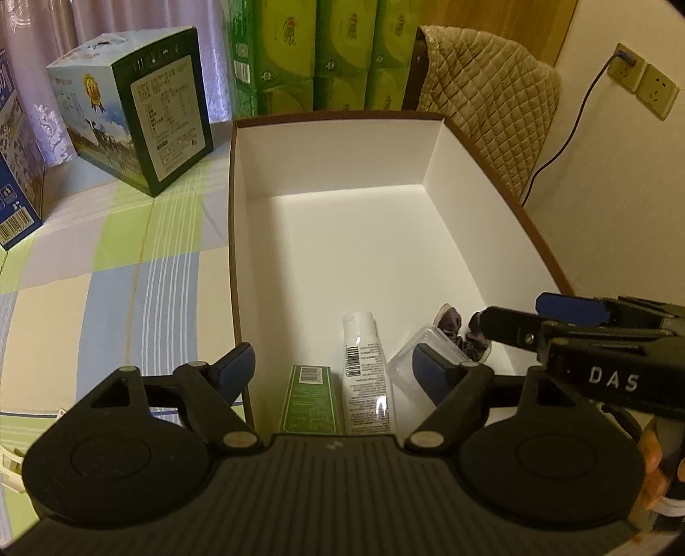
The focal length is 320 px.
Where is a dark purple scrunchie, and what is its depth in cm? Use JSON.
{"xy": [454, 327], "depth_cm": 27.3}
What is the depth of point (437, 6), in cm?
38.2
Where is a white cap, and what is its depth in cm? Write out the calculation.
Pixel: (359, 323)
Opposite edges: (343, 328), (374, 323)
Size in the image = sqrt((374 - 343)^2 + (328 - 323)^2) = 31 px
Physical size: about 2.7 cm
Depth = focal length * physical size / size in the image = 320 * 2.7 / 31 = 27.9 cm
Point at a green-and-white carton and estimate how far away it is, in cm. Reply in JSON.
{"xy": [141, 128], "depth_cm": 29.9}
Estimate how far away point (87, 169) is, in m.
0.408
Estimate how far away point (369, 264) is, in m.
0.346
